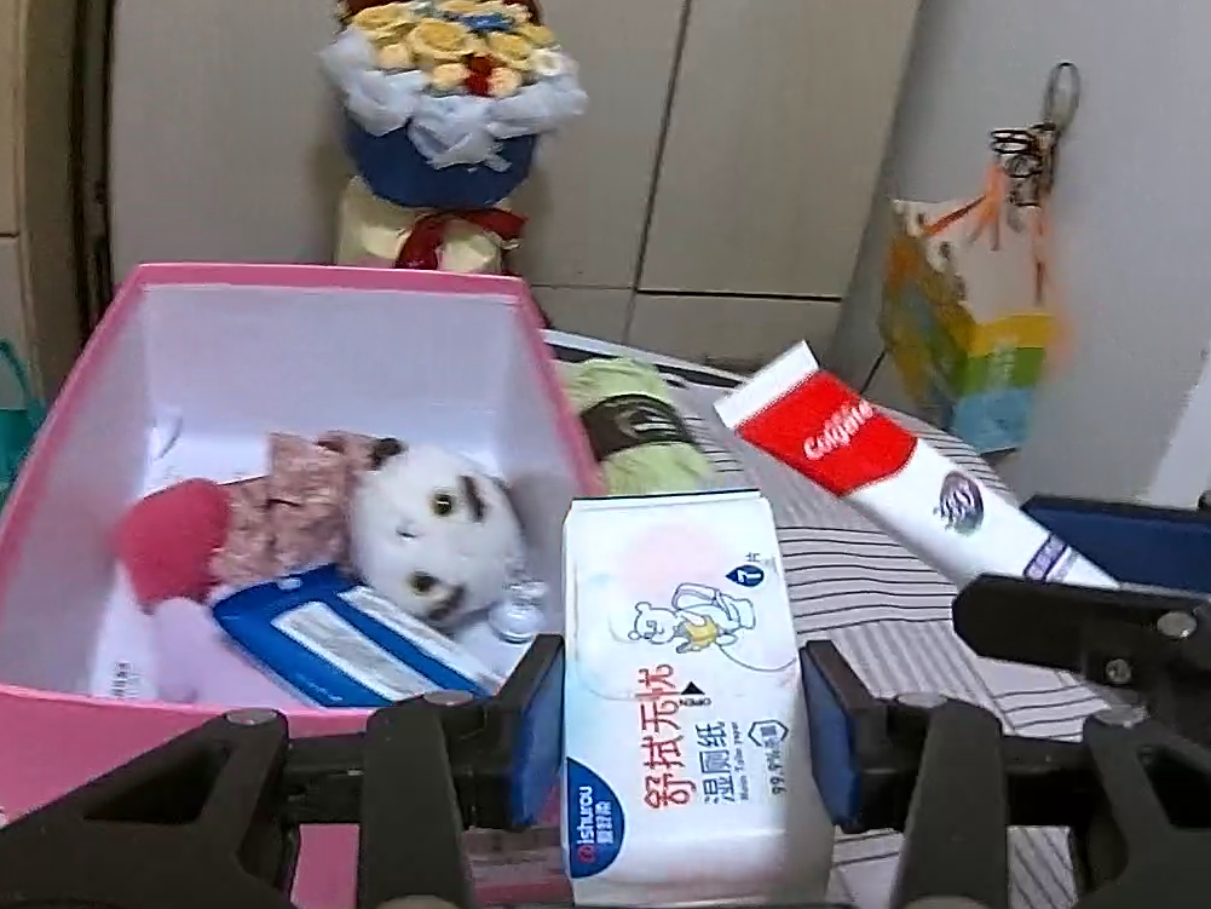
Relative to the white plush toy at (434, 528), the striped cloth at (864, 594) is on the right in the image.
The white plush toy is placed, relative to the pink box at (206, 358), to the right in this shot.
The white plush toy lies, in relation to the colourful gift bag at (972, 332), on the left side of it in the image.
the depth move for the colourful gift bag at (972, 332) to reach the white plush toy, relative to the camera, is closer
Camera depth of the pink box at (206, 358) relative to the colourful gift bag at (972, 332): closer.
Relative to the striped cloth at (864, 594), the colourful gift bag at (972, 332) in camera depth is farther.
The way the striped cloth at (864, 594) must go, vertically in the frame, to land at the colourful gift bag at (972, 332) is up.
